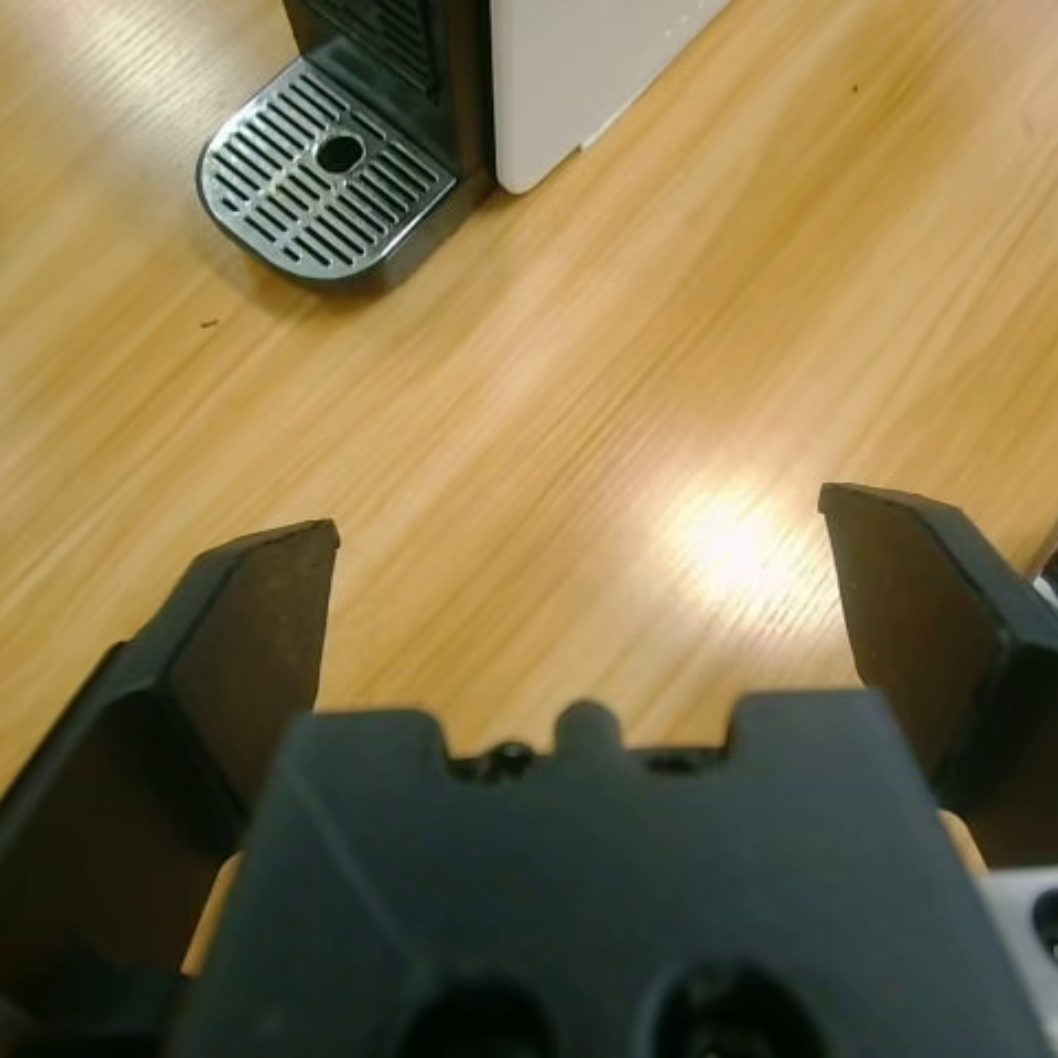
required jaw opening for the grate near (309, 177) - 8.4 centimetres
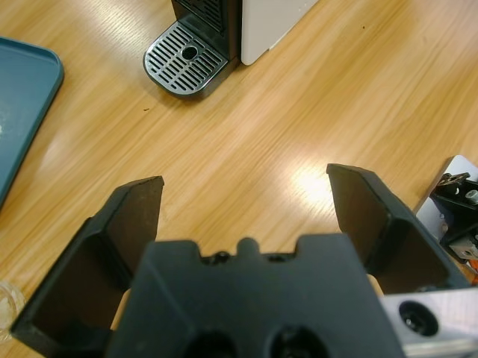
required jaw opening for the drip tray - 8.3 centimetres
